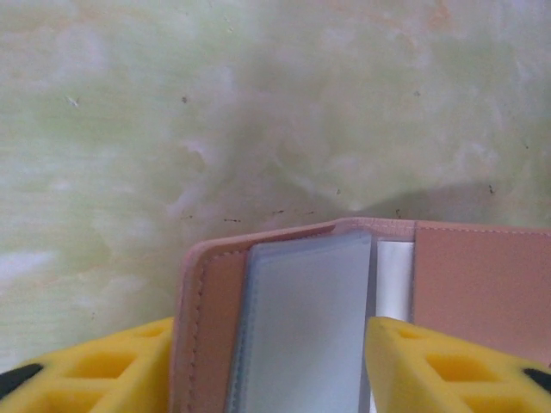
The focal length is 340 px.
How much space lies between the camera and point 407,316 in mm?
117

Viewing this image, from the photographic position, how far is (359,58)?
4.86 inches

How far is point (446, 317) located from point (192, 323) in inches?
3.64

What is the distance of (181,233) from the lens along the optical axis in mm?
106

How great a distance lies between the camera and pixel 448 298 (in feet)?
0.387

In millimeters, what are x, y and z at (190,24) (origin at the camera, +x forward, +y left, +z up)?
(102, 26, 55)

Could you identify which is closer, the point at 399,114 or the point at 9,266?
the point at 9,266

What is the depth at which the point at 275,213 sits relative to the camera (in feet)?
0.382

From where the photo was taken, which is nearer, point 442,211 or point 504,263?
point 504,263

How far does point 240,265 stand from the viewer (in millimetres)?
75

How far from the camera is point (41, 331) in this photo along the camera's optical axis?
0.309 ft

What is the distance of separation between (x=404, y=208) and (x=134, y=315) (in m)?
0.106

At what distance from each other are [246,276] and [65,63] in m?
0.076

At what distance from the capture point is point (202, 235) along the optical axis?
10.8 centimetres

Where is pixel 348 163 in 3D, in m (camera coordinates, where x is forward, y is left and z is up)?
(0.125, -0.027, 0.016)

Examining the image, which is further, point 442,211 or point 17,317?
point 442,211

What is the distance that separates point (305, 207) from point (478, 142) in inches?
3.47

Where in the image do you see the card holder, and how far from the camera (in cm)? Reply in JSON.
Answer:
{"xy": [482, 292], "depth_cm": 11.8}
